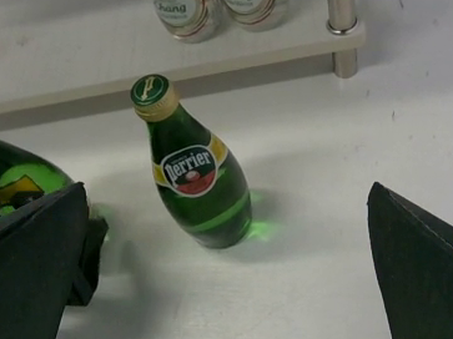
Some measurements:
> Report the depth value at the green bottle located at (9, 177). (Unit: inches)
Around 14.4 in.
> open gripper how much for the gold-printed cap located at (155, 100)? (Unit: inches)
I'd estimate 1.0 in.
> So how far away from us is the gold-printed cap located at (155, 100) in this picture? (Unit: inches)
11.6 in or so.
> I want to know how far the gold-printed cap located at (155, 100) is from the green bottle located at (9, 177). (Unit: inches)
~5.9 in
